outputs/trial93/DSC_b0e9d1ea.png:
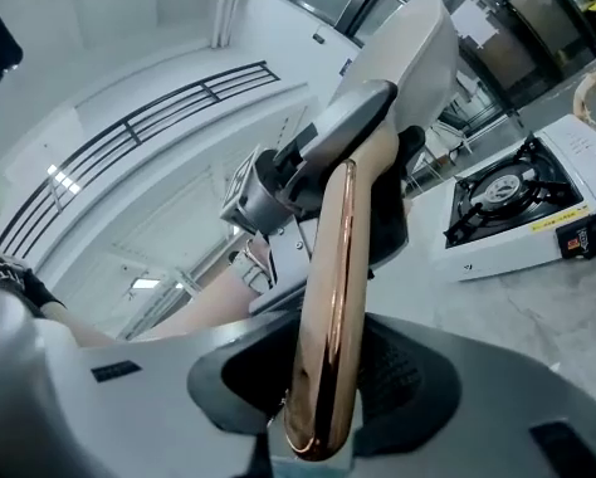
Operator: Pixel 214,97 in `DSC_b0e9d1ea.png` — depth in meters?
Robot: around 2.26m
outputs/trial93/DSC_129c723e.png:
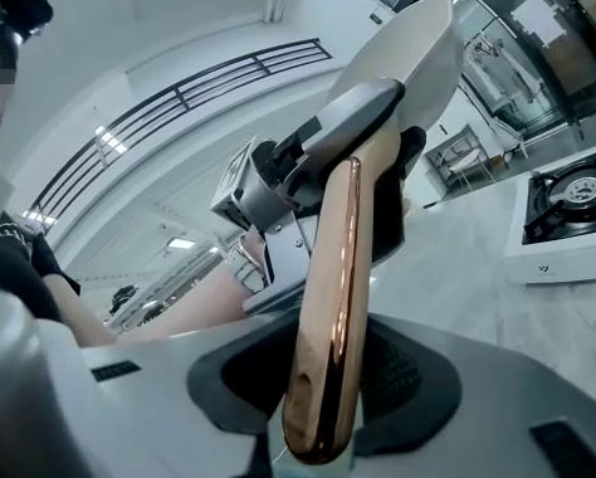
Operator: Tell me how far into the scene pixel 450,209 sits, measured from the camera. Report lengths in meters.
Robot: around 0.56m
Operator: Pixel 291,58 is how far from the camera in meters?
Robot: around 2.24m
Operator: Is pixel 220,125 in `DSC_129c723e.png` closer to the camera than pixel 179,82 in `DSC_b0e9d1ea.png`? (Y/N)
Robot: Y
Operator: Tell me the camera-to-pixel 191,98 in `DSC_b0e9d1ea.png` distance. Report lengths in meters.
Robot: around 2.15m
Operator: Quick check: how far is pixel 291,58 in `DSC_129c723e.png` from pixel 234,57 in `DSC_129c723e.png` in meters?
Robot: around 0.88m
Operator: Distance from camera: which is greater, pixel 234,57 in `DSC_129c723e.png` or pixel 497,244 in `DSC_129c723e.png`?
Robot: pixel 234,57 in `DSC_129c723e.png`
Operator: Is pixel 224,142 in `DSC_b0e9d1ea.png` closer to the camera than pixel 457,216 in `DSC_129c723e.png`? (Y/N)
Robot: N
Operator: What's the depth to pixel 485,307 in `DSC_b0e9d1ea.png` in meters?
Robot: around 0.18m
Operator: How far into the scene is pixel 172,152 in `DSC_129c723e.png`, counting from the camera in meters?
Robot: around 1.70m
